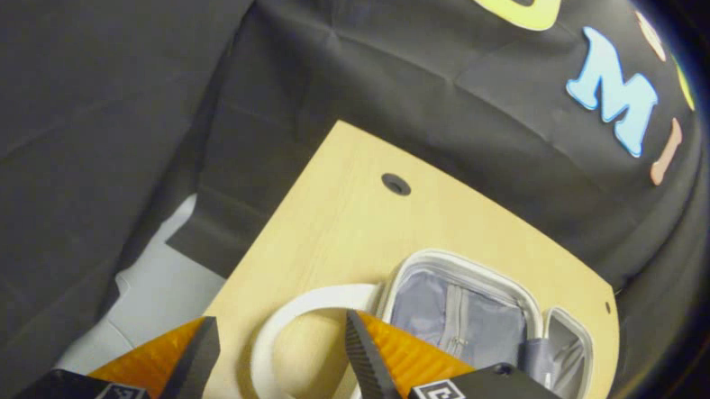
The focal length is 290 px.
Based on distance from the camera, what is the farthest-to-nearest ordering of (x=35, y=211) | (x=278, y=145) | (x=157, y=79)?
(x=278, y=145) → (x=157, y=79) → (x=35, y=211)

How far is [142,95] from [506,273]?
96.9 cm

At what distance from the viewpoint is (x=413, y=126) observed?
853mm

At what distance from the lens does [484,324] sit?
1.154 ft

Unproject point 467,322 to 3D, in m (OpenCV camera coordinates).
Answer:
(0.167, 0.188, 0.348)

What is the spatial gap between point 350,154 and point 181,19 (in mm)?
575

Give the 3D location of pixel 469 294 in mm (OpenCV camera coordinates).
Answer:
(177, 152, 383)

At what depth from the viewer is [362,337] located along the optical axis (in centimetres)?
12.1

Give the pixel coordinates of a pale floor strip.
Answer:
(154, 302)

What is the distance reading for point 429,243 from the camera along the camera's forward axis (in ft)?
1.64

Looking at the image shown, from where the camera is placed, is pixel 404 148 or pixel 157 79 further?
pixel 404 148

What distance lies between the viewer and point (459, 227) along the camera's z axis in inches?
23.41

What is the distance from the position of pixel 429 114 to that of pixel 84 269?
1169 mm

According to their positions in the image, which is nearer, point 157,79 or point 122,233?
point 157,79

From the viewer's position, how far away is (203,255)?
111.7 centimetres

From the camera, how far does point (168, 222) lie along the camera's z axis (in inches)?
43.08

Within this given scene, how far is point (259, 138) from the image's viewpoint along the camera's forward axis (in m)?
0.96

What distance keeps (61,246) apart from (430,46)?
3.886ft
